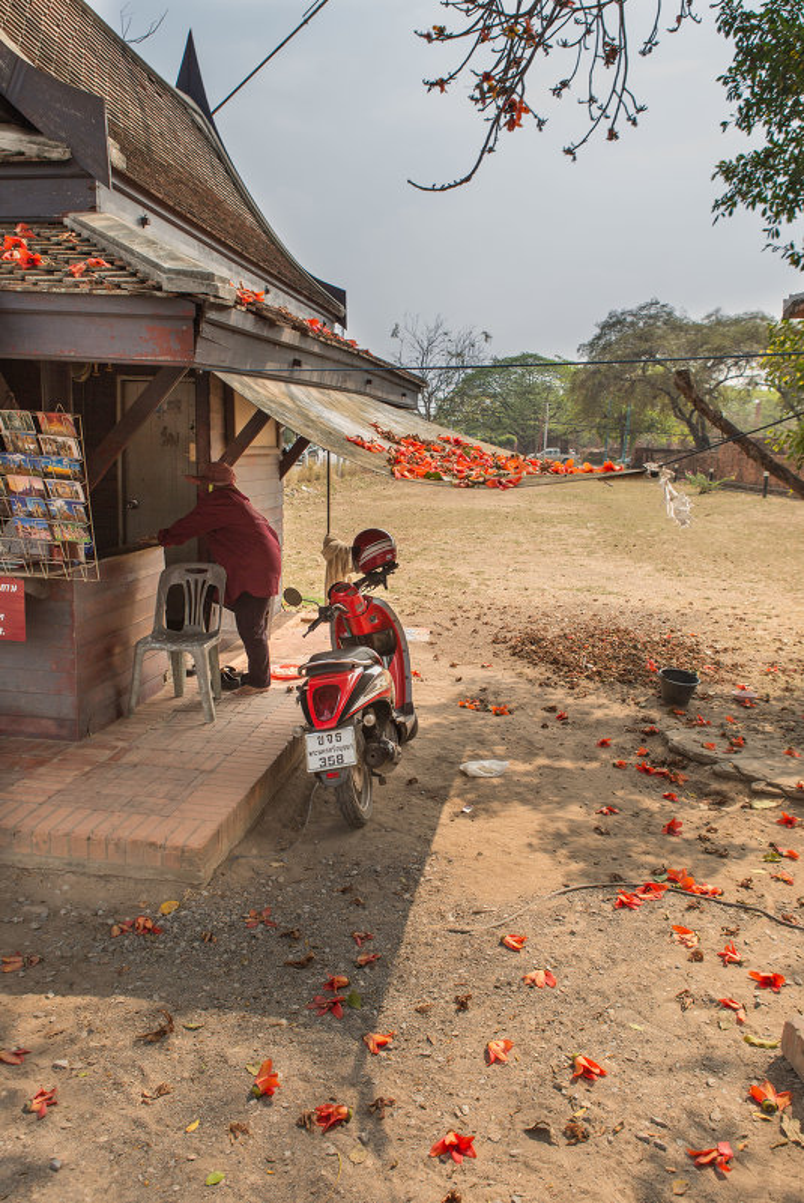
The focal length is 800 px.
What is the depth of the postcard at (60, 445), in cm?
449.2
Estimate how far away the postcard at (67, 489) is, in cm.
459.0
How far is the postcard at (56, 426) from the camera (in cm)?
447.3
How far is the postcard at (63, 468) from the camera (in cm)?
455.1
